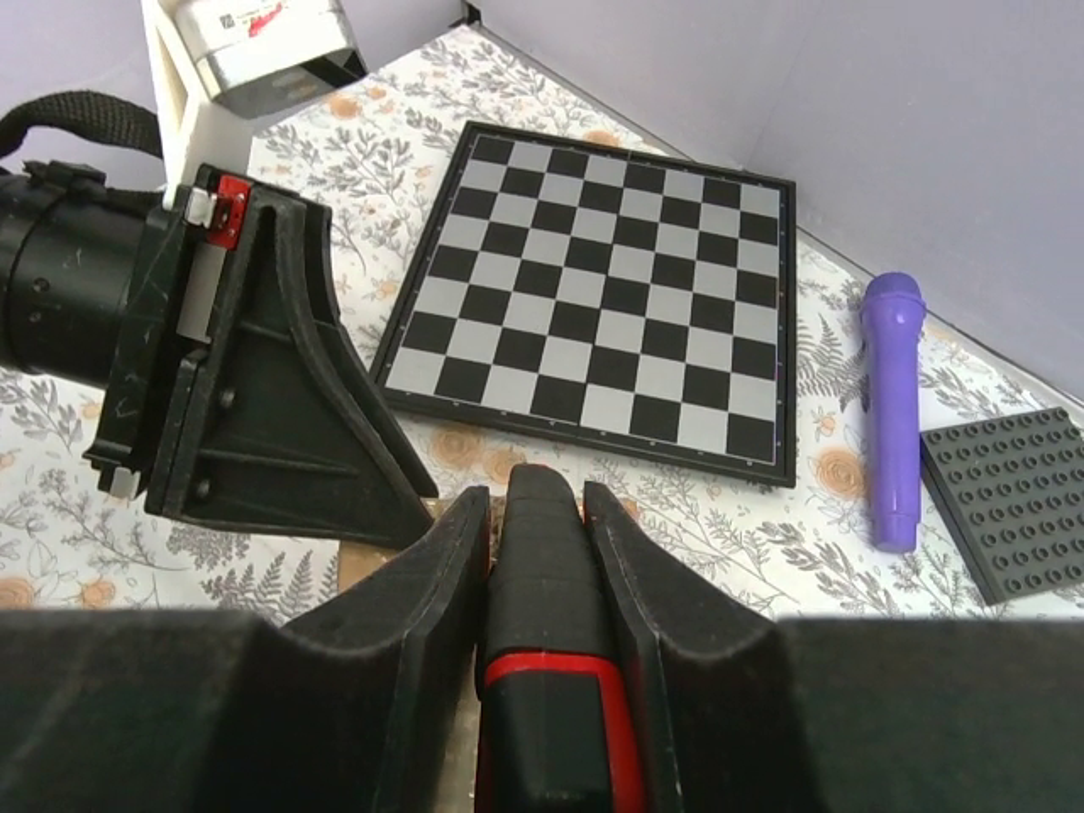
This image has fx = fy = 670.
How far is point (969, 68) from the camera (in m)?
0.47
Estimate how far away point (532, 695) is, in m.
0.08
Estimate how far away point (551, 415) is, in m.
0.48
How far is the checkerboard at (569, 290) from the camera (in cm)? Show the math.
True size ≈ 31.0 cm
Edges: (414, 260), (791, 335)
Size in pixels = √((791 − 414)² + (335 − 260)²) = 384 px
Distance = focal length × true size / size in pixels = 670 × 31.0 / 384 = 54.1 cm
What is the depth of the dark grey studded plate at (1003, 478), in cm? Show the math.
True size ≈ 13.3 cm
Edges: (995, 418), (1028, 593)
Size in pixels = √((1028 − 995)² + (593 − 418)²) = 178 px
Distance = focal length × true size / size in pixels = 670 × 13.3 / 178 = 50.1 cm
